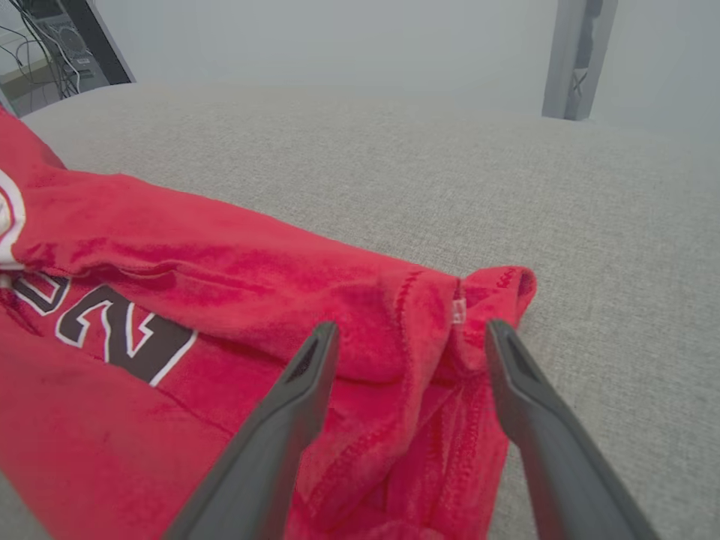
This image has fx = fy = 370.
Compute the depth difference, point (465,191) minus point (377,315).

~10.2 cm

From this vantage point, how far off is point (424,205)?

~22.0 cm

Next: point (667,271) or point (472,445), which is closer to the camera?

point (472,445)

